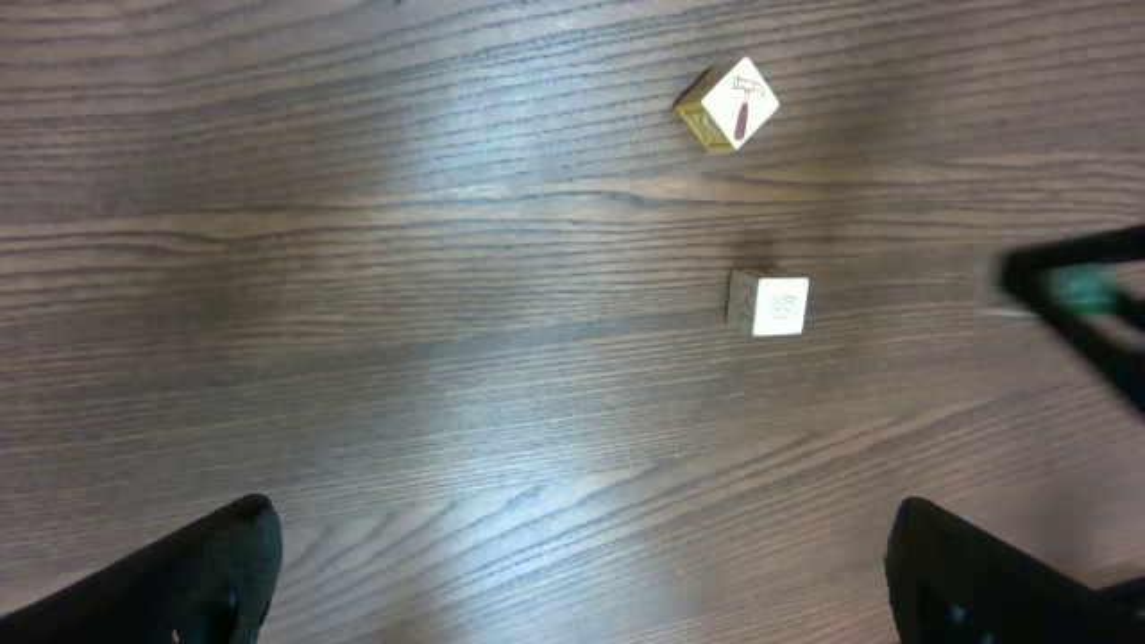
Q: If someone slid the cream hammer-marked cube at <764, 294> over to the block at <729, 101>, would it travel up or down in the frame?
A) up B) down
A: A) up
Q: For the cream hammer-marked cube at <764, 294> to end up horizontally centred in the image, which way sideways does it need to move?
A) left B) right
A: A) left
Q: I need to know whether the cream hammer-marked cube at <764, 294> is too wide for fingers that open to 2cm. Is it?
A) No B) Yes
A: B) Yes
